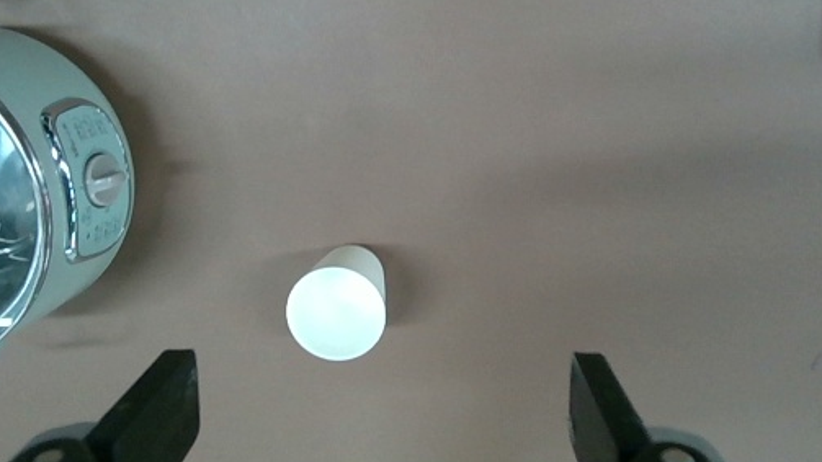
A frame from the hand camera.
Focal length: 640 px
fingers to the white cup at (337, 304) how far
A rough figure will do.
33 cm

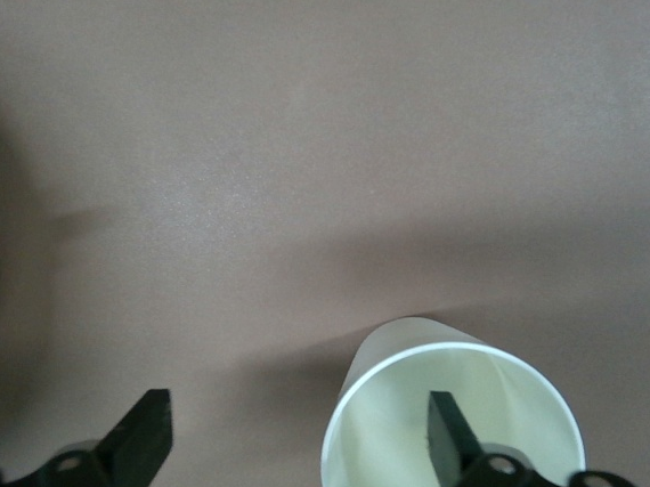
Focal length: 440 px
fingers to the white cup at (378, 472) how far
A rough figure will do.
5 cm

